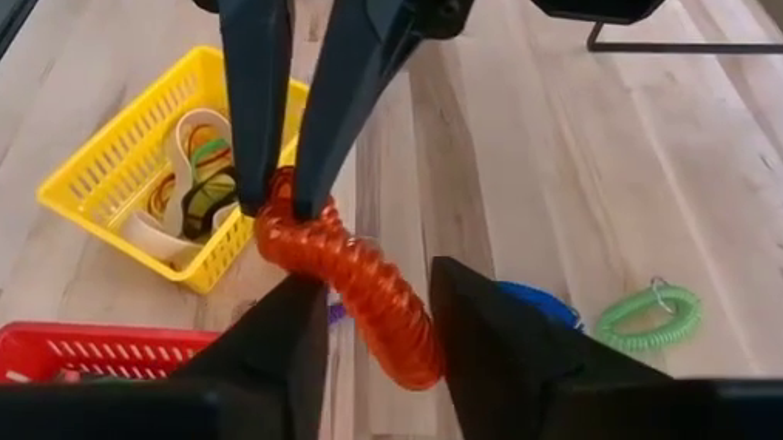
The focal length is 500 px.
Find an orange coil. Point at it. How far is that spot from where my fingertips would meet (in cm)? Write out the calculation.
Where the fingertips would meet: at (389, 274), depth ≈ 10.9 cm
Orange coil: at (354, 286), depth ≈ 9.1 cm
Ahead = object depth - fingertip depth = 9.1 - 10.9 = -1.8 cm
Right of the fingertips ≈ -0.8 cm
Down from the fingertips ≈ -0.1 cm
Total distance = √(ahead² + right² + down²) = √((-1.8)² + (-0.8)² + (-0.1)²) = 2.0 cm
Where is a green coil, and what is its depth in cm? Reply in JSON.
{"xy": [650, 314], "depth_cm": 29.7}
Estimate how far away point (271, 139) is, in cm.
9.7
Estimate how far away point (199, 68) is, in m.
0.361
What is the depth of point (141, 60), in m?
0.436
